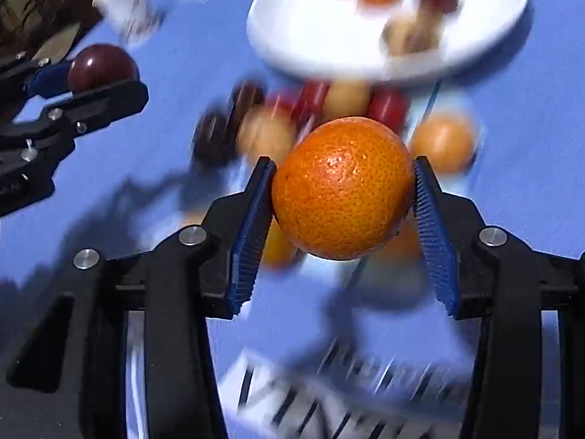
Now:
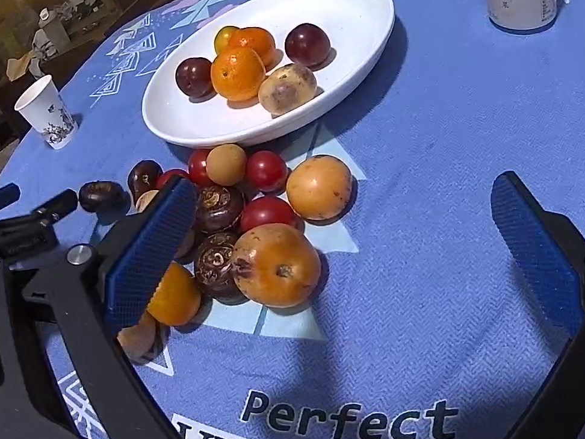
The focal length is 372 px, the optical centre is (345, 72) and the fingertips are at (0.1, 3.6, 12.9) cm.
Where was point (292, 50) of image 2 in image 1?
out of view
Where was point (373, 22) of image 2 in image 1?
out of view
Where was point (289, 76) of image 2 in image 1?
[419, 22]
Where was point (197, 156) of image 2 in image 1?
[313, 87]
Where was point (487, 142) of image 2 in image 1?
out of view
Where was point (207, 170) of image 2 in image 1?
[325, 104]
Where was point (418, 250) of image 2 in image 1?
[526, 224]
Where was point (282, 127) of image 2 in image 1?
[408, 75]
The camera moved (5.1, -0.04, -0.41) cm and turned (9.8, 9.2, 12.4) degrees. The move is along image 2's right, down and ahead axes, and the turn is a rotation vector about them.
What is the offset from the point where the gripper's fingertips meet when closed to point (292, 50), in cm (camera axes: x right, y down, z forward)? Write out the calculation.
Match in image 1: out of view, so can't triangulate
Depth ≈ 31.6 cm
Right of the camera = (x - centre x) * depth / focal length = (292 - 345) * 31.6 / 372 = -4.5 cm
Down from the camera = (y - centre y) * depth / focal length = (50 - 72) * 31.6 / 372 = -1.9 cm
Offset = (right, down, depth) - fingertips = (-4.5, -1.9, 31.6) - (0.1, 3.6, 12.9) = (-4.6, -5.5, 18.7) cm
Between the fingers? no
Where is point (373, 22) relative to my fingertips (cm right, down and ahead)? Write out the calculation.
Match in image 1: out of view, so can't triangulate
Depth ≈ 33.8 cm
Right of the camera = (x - centre x) * depth / focal length = (373 - 345) * 33.8 / 372 = 2.5 cm
Down from the camera = (y - centre y) * depth / focal length = (22 - 72) * 33.8 / 372 = -4.5 cm
Offset = (right, down, depth) - fingertips = (2.5, -4.5, 33.8) - (0.1, 3.6, 12.9) = (2.4, -8.1, 20.9) cm
Between the fingers? no
